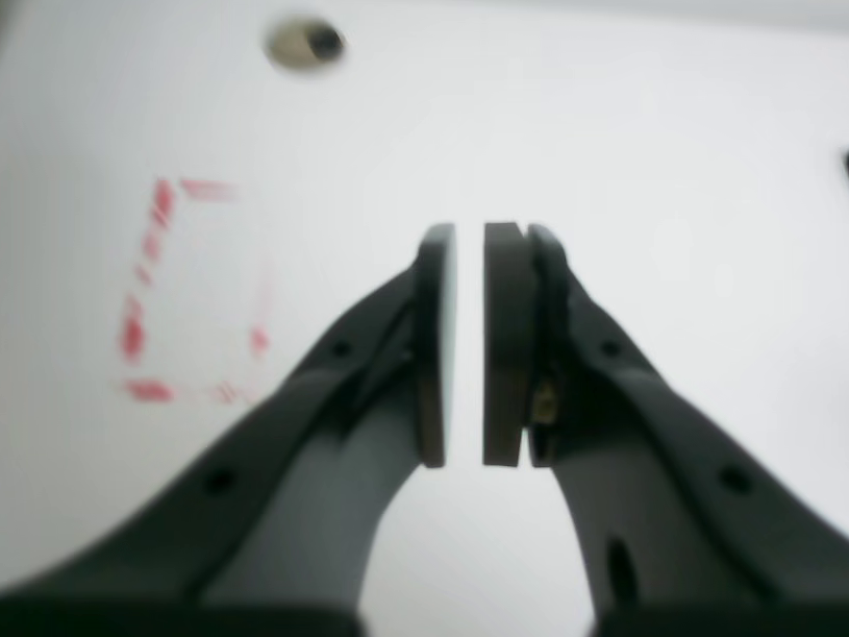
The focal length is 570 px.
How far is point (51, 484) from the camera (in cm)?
30.9
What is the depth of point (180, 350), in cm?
34.9
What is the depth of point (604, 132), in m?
0.46
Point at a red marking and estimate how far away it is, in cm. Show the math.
Pixel: (203, 188)
Edge pixels: (183, 188), (236, 192)
Size in the image = √((236 − 183)² + (192 − 188)²) = 53 px
True size ≈ 3.7 cm
Depth = focal length × true size ÷ size in the image = 570 × 3.7 ÷ 53 = 39.8 cm
